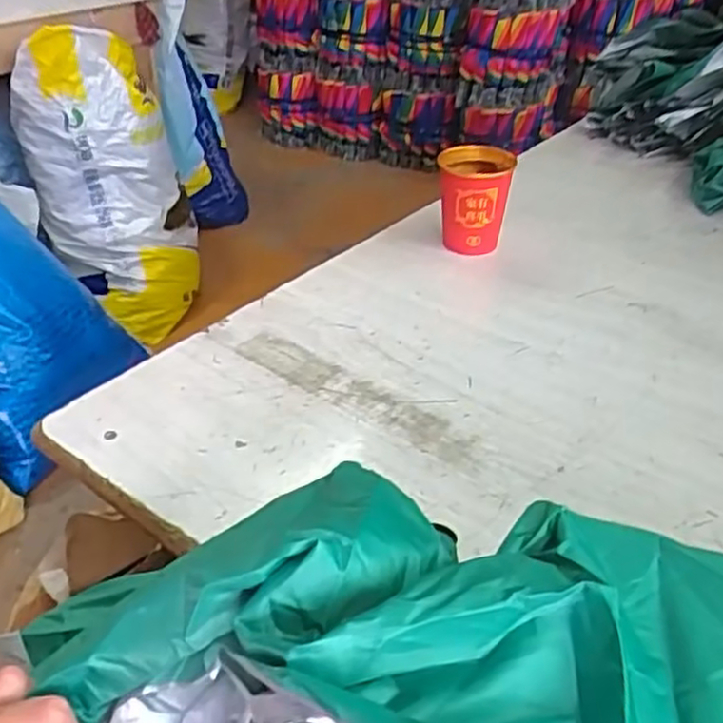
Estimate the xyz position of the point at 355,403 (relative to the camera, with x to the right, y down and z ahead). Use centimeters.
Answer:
(-0.4, 3.0, 52.6)

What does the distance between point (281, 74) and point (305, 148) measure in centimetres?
28.1

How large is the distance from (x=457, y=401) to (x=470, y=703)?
29.0 centimetres

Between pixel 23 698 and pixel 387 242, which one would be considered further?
pixel 387 242

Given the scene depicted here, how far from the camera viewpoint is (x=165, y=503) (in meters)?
0.454

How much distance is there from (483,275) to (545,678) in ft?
1.496

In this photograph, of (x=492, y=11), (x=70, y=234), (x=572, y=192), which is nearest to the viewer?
(x=572, y=192)

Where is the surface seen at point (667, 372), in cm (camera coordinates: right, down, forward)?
(22.6, 0.8, 55.3)

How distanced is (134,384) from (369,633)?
13.64 inches

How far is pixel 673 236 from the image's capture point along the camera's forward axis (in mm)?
733

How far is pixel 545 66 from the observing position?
231.9cm

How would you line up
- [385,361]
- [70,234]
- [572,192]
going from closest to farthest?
1. [385,361]
2. [572,192]
3. [70,234]

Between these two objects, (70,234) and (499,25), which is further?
(499,25)

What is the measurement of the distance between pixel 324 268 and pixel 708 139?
1.609ft

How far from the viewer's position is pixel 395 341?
58.9 centimetres

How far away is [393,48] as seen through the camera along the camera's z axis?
94.04 inches

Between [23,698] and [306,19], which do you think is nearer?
[23,698]

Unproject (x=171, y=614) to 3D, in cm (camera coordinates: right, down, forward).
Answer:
(-7.1, 9.4, 28.0)

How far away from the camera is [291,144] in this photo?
2.809 meters

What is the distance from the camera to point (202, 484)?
1.510 ft

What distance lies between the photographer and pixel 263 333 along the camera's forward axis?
0.594 metres

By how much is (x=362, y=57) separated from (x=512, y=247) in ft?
6.375

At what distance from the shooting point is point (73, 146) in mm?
1666
